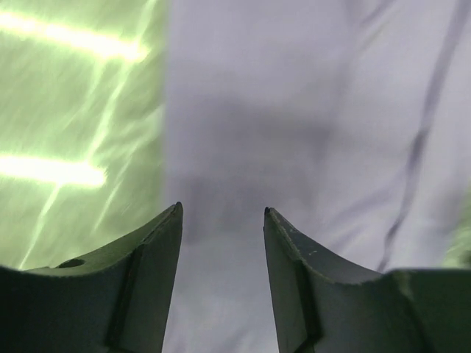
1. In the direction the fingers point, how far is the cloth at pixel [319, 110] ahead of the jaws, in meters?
The forward distance from the fingertips along the gripper's axis to the cloth at pixel [319, 110] is 0.082 meters.
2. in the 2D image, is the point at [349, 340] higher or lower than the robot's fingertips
The point at [349, 340] is lower in the 2D image.
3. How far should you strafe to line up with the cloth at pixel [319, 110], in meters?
Relative to the jaws, the side-to-side position of the cloth at pixel [319, 110] is 0.064 meters right.
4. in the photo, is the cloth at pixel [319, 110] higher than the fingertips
Yes.
